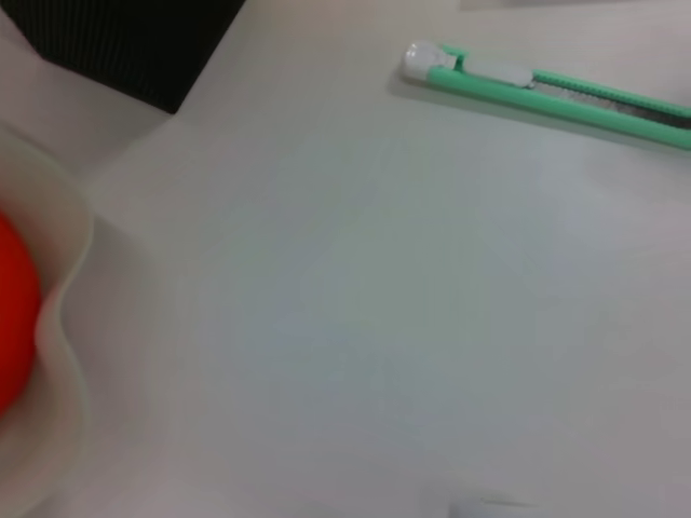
Report the depth value at the pen holder seen at [120, 44].
1: 24.3 centimeters 2: 12.7 centimeters
Answer:
1: 24.3 centimeters
Report the depth value at the spot at pixel [472, 441].
1: 23.6 centimeters 2: 90.3 centimeters 3: 176.7 centimeters 4: 46.1 centimeters
Answer:
1: 23.6 centimeters
Report the depth value at the art knife seen at [551, 91].
1: 26.7 centimeters 2: 14.4 centimeters 3: 7.8 centimeters 4: 4.2 centimeters
Answer:
1: 26.7 centimeters
Report the depth value at the spot at pixel [280, 58].
1: 4.4 centimeters 2: 15.4 centimeters 3: 28.8 centimeters 4: 8.2 centimeters
Answer:
3: 28.8 centimeters
